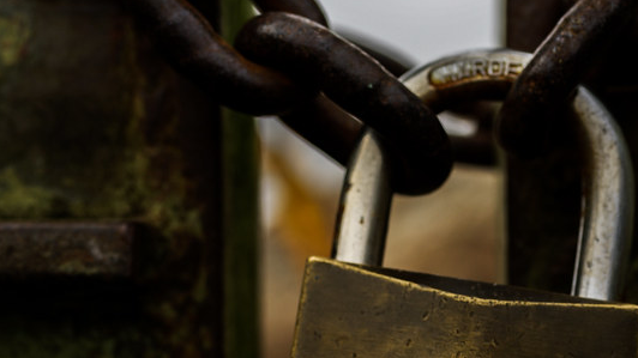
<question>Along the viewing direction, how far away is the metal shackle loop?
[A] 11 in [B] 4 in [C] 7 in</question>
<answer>C</answer>
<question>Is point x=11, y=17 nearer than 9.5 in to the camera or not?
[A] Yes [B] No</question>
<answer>A</answer>
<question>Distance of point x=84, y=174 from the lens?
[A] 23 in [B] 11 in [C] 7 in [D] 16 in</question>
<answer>C</answer>
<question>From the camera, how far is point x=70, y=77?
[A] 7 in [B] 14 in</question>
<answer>A</answer>
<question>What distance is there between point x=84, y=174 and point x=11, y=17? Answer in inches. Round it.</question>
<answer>1 in</answer>
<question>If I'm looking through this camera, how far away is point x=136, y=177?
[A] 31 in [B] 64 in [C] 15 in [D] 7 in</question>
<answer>D</answer>
